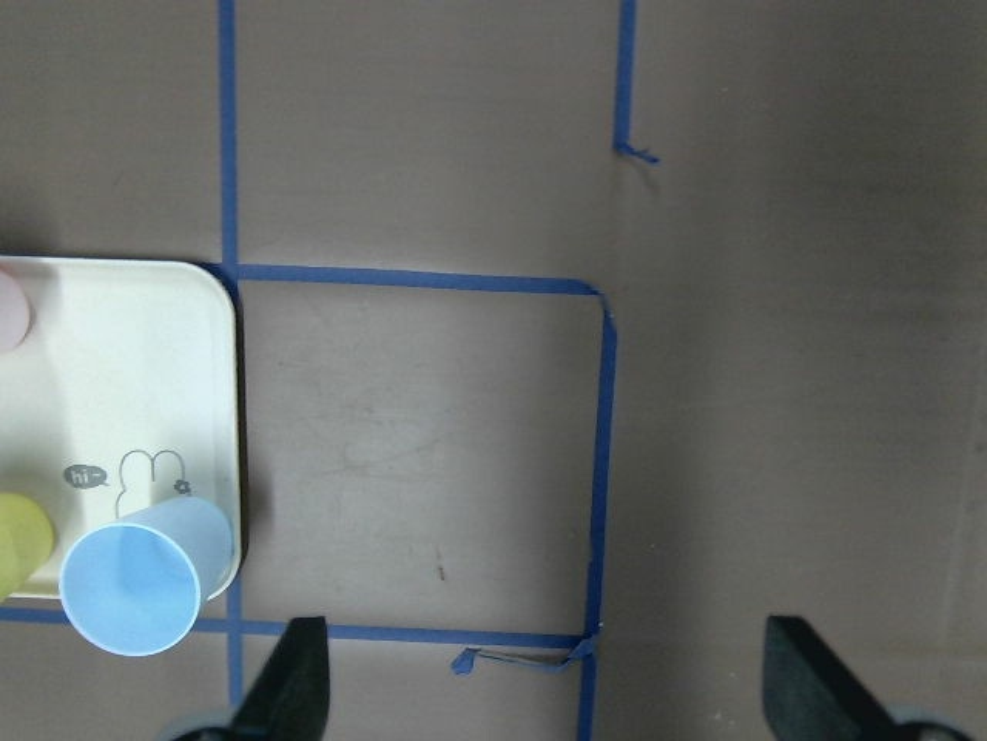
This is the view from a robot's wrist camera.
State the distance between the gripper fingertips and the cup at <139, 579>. 0.376 m.
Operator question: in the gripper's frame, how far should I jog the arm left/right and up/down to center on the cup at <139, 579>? 0.238 m to the left, 0.103 m down.
